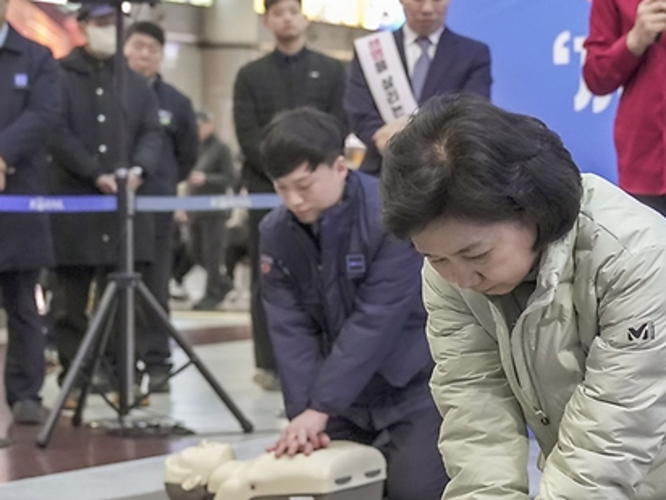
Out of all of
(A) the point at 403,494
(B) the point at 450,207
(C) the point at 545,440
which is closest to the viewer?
(B) the point at 450,207

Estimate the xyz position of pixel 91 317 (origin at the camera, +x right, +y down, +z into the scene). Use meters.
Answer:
(-0.92, 0.26, 6.49)

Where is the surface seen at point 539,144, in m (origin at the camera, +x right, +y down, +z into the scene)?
(0.25, -0.13, 2.01)

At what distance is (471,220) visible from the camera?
1.98m

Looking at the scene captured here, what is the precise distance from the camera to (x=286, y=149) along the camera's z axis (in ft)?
13.6

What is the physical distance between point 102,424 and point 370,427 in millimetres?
1960

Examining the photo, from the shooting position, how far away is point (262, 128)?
6.80 metres

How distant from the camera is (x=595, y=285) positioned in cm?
214

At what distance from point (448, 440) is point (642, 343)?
0.32 meters

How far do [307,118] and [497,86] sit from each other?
6.50 ft

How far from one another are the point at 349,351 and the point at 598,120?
183 cm

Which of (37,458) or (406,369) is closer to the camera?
(406,369)

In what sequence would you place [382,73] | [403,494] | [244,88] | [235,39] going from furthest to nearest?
1. [235,39]
2. [244,88]
3. [382,73]
4. [403,494]

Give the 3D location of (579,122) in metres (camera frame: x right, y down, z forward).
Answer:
(0.86, -0.45, 5.84)

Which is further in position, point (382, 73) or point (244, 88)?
point (244, 88)

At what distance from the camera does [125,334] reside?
5974mm

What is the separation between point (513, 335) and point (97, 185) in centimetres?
457

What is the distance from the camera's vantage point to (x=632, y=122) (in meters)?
4.52

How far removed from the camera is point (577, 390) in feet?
7.05

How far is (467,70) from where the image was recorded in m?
5.38

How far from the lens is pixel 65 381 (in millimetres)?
5997

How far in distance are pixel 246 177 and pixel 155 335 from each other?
30.6 inches

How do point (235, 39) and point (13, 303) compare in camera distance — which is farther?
point (235, 39)
